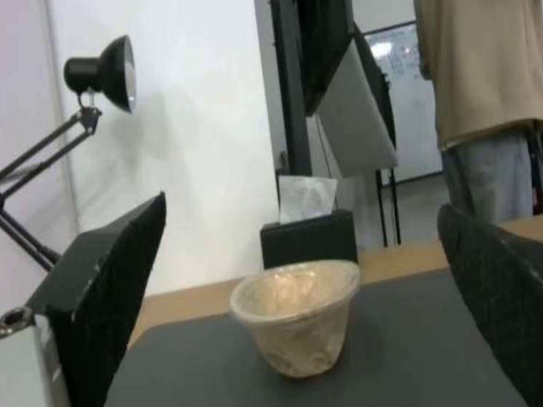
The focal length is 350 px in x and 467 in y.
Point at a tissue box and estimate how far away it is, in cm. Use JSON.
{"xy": [323, 237], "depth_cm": 73.6}
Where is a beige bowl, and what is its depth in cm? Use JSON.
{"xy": [308, 310], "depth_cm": 31.8}
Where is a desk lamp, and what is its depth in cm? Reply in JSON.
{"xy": [107, 74], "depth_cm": 73.0}
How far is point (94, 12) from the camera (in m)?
0.90
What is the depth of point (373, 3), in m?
2.99
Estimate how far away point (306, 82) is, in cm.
113.7
